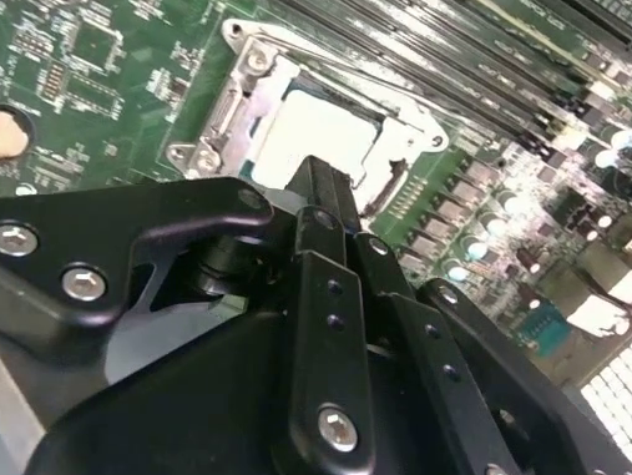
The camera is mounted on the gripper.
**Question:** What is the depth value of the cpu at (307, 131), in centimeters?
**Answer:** It's about 20 centimeters away.

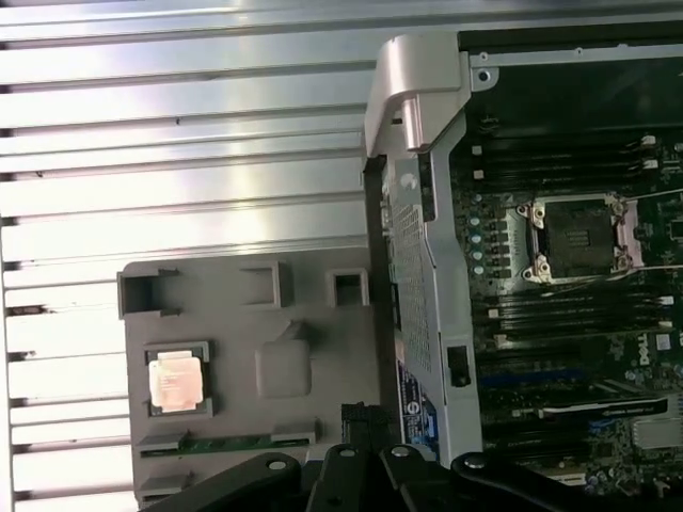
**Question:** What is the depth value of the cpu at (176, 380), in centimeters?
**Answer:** It's about 35 centimeters away.

